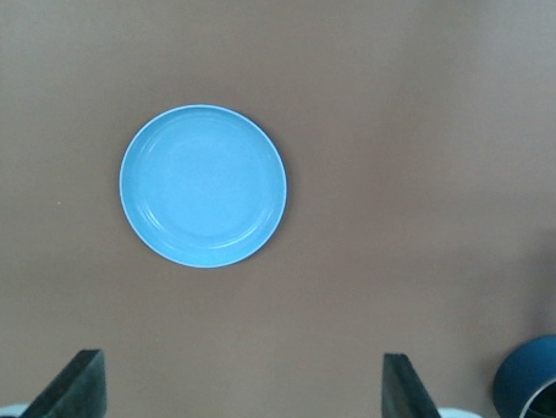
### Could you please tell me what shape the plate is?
The plate is round.

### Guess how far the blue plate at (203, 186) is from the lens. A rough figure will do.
59 centimetres

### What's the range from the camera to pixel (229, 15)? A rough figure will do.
54 centimetres

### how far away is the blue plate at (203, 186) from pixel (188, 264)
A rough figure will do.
10 centimetres

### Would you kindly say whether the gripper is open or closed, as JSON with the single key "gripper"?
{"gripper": "open"}

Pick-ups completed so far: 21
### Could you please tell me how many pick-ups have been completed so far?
So far, 21 pick-ups have been completed.

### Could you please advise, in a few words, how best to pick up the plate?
Grip it gently by the rim.

